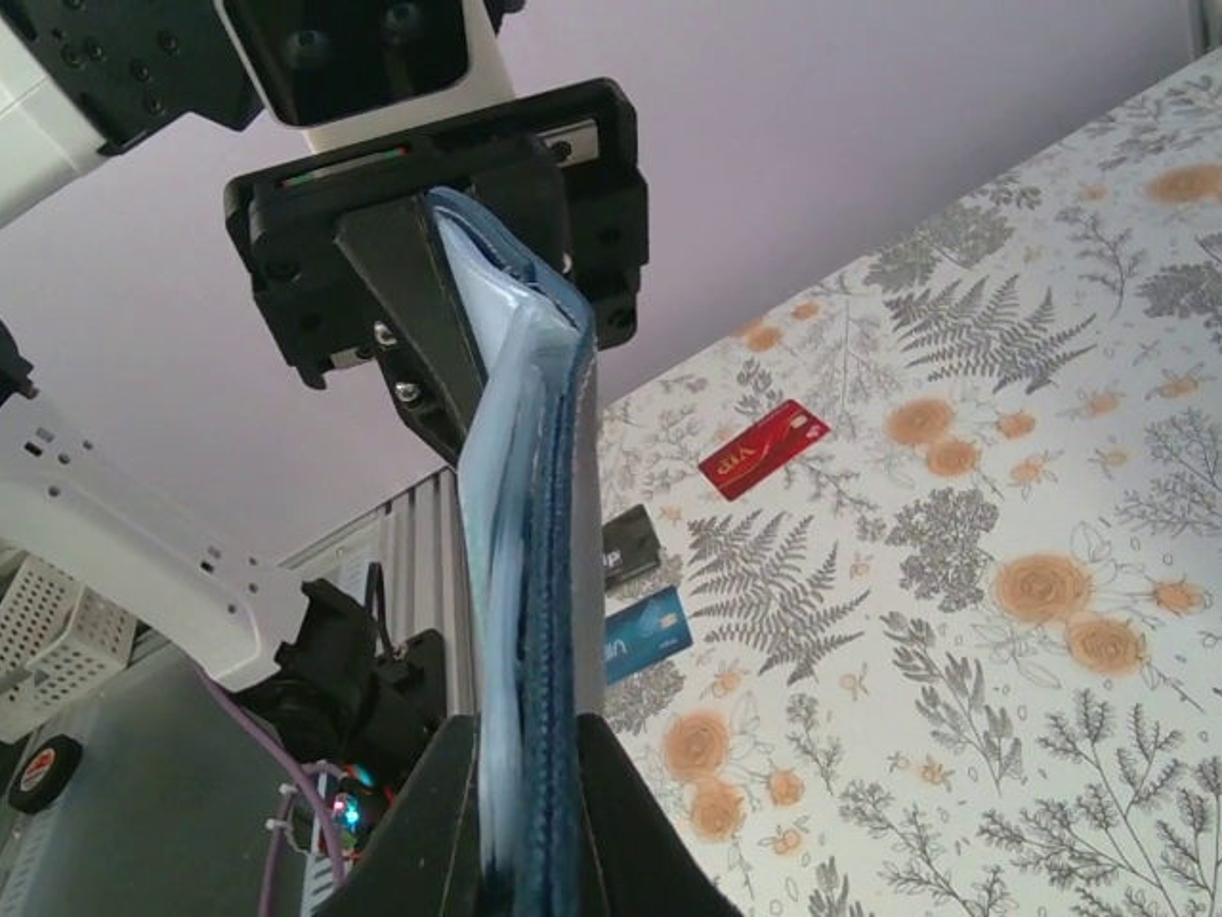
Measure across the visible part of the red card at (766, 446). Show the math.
Real size ~ 8.4 cm
Edges: (715, 483), (811, 414)
Apparent size = sqrt((811 - 715)**2 + (483 - 414)**2) = 118 px
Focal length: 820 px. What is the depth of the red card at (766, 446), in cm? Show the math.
Distance from the camera = focal length * real size / apparent size = 820 * 8.4 / 118 = 58.4 cm
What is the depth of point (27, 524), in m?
0.40
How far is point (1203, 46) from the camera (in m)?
0.63
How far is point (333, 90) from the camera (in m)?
0.17
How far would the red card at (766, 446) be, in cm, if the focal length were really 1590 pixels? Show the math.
Distance from the camera = focal length * real size / apparent size = 1590 * 8.4 / 118 = 113.2 cm
